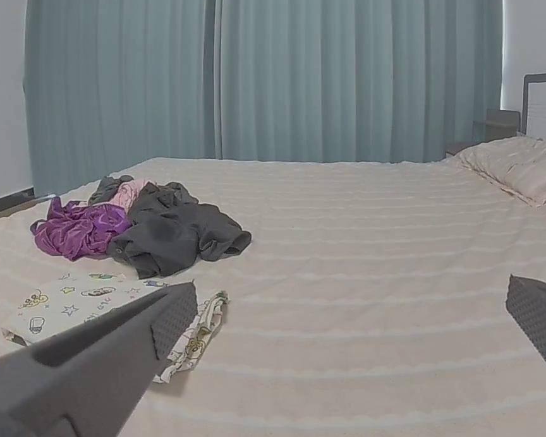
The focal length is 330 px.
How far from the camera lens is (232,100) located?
6.041ft

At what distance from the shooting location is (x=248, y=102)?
1829 millimetres

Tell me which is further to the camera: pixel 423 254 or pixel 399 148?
pixel 399 148

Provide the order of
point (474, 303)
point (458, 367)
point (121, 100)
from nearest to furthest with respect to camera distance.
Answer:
1. point (458, 367)
2. point (474, 303)
3. point (121, 100)

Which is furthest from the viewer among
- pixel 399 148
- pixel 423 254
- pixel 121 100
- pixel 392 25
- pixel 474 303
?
pixel 121 100

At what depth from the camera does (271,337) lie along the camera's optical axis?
0.484 meters

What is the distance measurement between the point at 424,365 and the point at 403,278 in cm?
22.6

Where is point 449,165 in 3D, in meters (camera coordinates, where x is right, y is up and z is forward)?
(0.824, 0.222, 1.380)

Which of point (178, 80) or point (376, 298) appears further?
point (178, 80)

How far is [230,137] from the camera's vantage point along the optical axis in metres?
1.923

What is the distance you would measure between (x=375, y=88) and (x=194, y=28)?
3.749 feet

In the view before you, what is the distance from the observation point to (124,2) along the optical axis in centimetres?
174.8

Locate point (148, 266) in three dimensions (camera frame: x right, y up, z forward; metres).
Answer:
(-0.239, -0.097, 0.641)

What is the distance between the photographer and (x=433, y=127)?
172.2cm

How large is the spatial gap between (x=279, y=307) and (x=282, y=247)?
0.222 meters

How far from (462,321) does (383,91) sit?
5.045ft

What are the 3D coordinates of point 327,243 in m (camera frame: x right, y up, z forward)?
(0.121, -0.059, 0.752)

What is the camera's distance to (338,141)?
1.819 meters

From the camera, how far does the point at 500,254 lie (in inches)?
23.78

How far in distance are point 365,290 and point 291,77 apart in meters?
1.483

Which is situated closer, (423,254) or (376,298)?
(376,298)

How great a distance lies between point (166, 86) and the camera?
188.7cm

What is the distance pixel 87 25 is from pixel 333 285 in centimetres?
229.6
